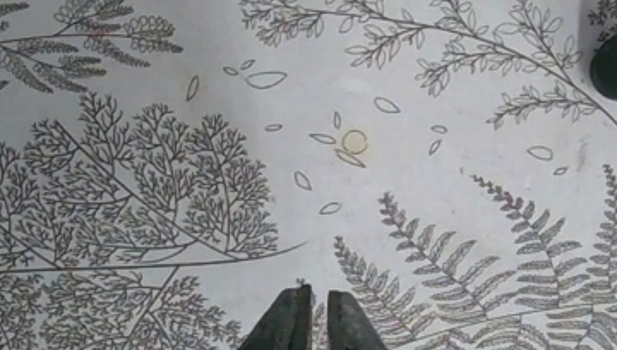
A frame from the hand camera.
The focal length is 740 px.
- What is the depth value of the point at (545, 229)?
Options: 129 mm | 71 mm | 426 mm | 234 mm
- 234 mm
- Compute the norm of the vector from the point at (545, 229) to the point at (379, 254).
Options: 55 mm | 17 mm | 37 mm | 25 mm
- 55 mm
- From the camera, how far is the point at (365, 79)?
Options: 421 mm | 217 mm
- 217 mm
- Compute the norm of the vector from the point at (153, 191) to the point at (7, 103).
Options: 102 mm | 46 mm | 10 mm | 21 mm
- 46 mm
